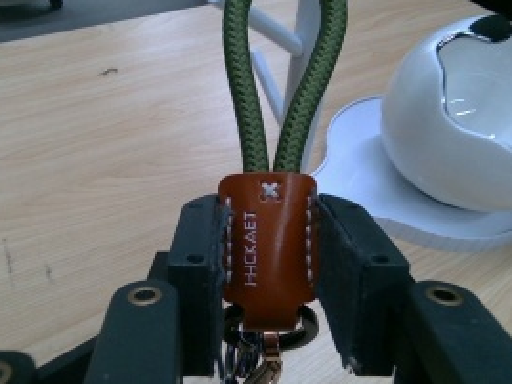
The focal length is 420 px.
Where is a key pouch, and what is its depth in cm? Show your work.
Position in the image: (268, 199)
Opposite edges: (266, 172), (271, 328)
Size in pixels = sqrt((271 - 266)^2 + (328 - 172)^2) = 156 px
True size ≈ 3.5 cm
Distance from the camera = focal length * true size / size in pixels = 420 * 3.5 / 156 = 9.4 cm
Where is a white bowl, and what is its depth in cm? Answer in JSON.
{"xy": [490, 113], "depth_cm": 31.9}
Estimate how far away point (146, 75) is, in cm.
40.6
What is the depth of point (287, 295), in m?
0.093
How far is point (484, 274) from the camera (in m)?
0.281
